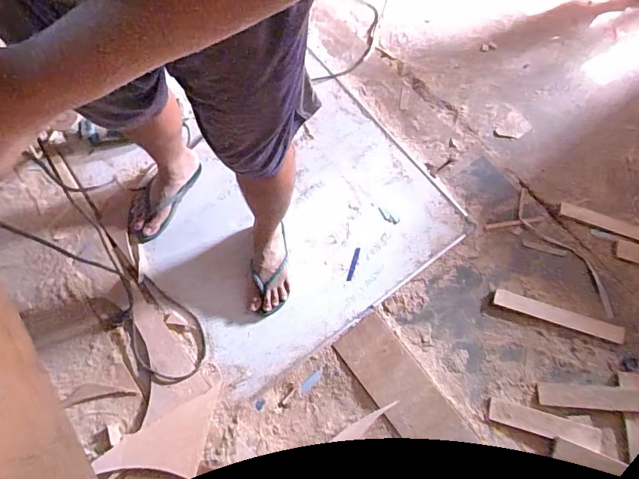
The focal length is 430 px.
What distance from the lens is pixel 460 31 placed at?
1405 mm

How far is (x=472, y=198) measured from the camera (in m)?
1.172

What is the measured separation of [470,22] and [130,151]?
1159 mm

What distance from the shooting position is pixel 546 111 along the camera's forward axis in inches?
51.62

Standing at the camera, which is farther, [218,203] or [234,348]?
[218,203]

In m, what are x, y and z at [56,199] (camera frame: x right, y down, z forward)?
(-0.704, -0.107, 1.146)

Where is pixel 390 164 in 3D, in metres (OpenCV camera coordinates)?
(0.200, -0.213, 1.206)

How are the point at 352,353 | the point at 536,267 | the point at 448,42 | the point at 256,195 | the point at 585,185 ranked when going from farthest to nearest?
the point at 448,42 → the point at 585,185 → the point at 536,267 → the point at 352,353 → the point at 256,195

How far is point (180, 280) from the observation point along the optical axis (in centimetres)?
107.8

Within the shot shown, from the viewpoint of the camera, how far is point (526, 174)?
1.202m

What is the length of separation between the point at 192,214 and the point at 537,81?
3.746ft

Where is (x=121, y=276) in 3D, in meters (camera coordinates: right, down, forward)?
(-0.486, 0.090, 1.047)

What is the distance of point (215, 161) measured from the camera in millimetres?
1183

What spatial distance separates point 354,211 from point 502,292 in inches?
16.67

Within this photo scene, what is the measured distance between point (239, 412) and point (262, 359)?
0.125m

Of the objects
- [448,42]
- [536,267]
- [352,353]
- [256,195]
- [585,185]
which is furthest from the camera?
[448,42]

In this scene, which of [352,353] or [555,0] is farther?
[555,0]

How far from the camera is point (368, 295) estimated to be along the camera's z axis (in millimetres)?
1057

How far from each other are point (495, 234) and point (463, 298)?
0.241 m

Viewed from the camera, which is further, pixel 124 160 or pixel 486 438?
pixel 124 160

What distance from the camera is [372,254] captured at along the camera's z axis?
109.6 centimetres

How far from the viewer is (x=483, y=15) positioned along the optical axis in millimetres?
1449

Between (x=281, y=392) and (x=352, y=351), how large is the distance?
0.188 m
